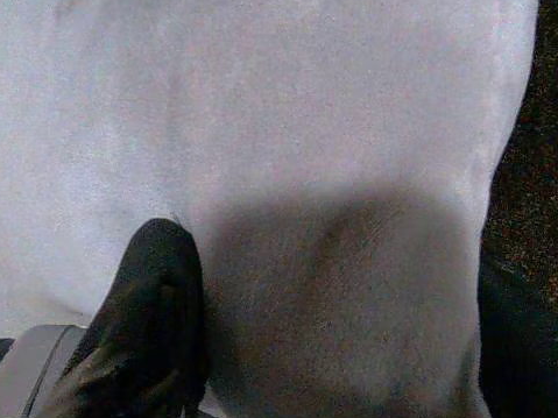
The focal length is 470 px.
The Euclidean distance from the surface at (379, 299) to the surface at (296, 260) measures 1.3 cm.
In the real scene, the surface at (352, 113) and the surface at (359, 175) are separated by 1.0 cm, point to point.
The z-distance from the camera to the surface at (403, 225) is 6.9 cm.
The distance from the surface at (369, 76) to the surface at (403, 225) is 2.4 cm.
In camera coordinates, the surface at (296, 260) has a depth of 7.1 cm.
